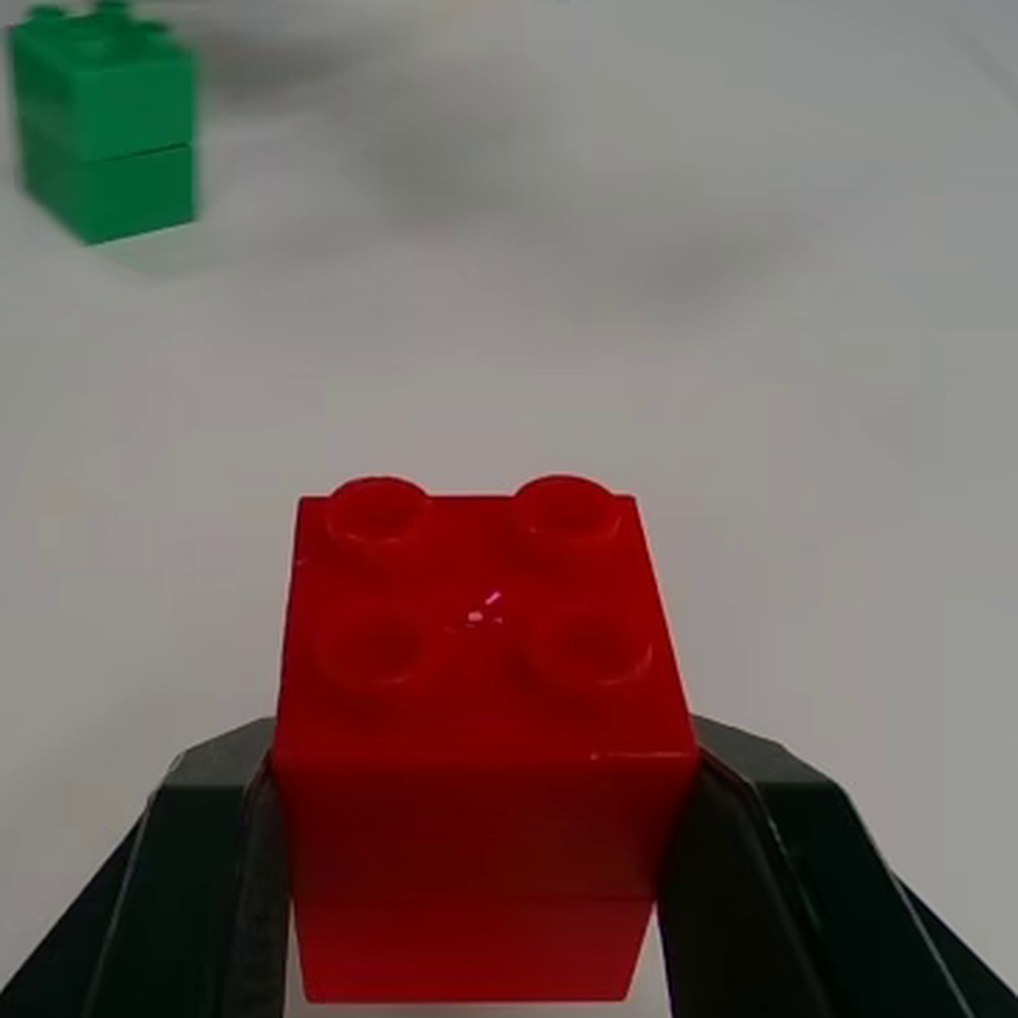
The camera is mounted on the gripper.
> Planning a pinch grasp: is the red cube at (484, 736) narrower than the 14 millimetres finger gap?
a. No b. Yes
a.
> i need the depth for the red cube at (484, 736)
a. 186 millimetres b. 123 millimetres c. 81 millimetres
c.
> I'm curious how long the red cube at (484, 736) is.
a. 101 millimetres b. 47 millimetres c. 22 millimetres d. 10 millimetres
b.
